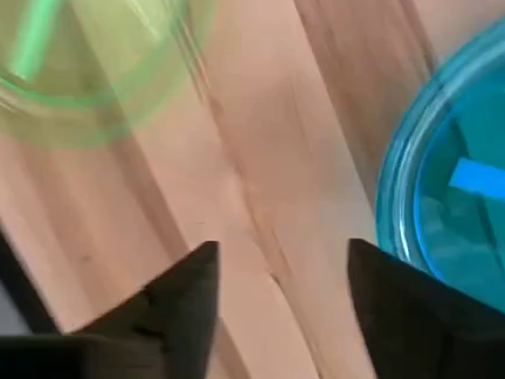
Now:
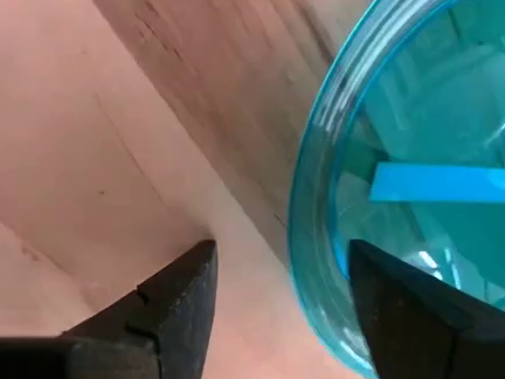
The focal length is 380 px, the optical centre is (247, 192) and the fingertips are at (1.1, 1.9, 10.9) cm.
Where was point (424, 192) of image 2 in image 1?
[498, 190]
